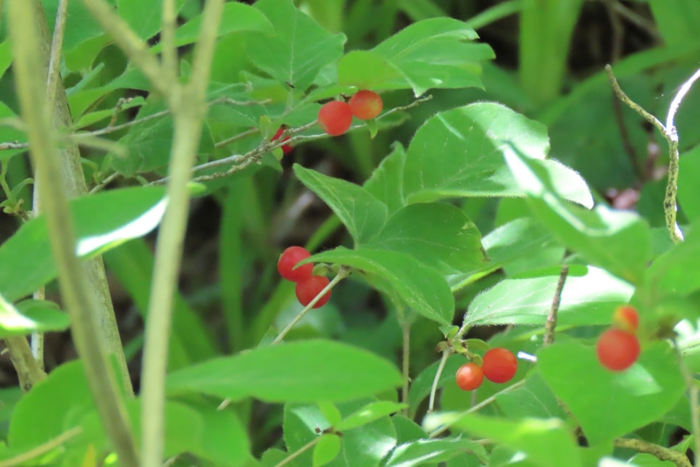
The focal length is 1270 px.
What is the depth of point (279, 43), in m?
0.310
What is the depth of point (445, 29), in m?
0.283
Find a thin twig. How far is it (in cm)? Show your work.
Location: (312, 303)
Edges: (271, 344), (348, 267)
Size in the image = √((348 - 271)² + (344 - 267)²) = 109 px
Physical size ≈ 2.4 cm
Depth = focal length × physical size / size in the image = 1270 × 2.4 / 109 = 28.0 cm
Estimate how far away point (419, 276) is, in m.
0.265
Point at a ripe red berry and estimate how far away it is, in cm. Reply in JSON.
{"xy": [617, 349], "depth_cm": 20.9}
